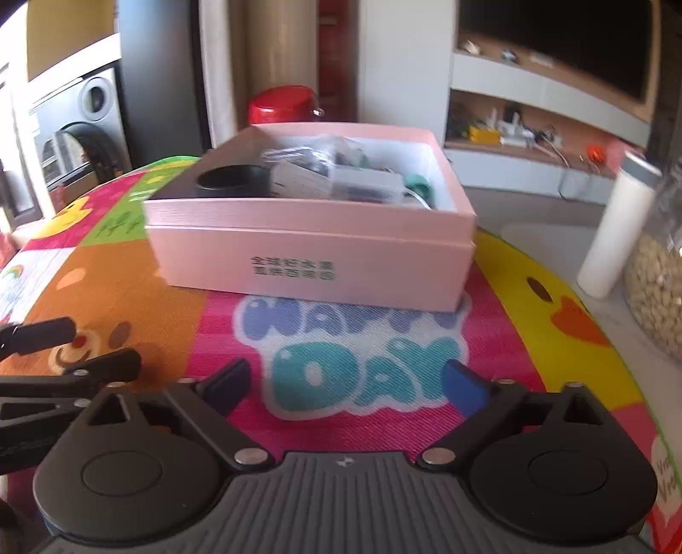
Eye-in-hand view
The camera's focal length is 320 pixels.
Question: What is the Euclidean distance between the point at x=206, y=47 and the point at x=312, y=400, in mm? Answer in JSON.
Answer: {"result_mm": 1176}

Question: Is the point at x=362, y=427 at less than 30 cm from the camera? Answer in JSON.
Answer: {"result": true}

